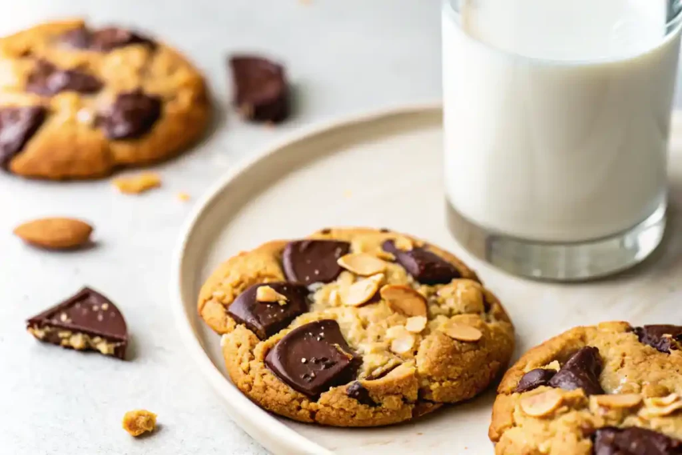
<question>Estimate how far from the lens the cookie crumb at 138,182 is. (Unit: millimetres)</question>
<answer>501 mm from the camera.</answer>
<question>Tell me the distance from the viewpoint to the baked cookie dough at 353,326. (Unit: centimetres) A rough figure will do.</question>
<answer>I'd estimate 40 cm.</answer>
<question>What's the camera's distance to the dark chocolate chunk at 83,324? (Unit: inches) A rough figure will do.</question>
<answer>I'd say 17 in.</answer>
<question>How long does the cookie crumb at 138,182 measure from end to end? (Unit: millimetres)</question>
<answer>About 16 mm, I think.</answer>
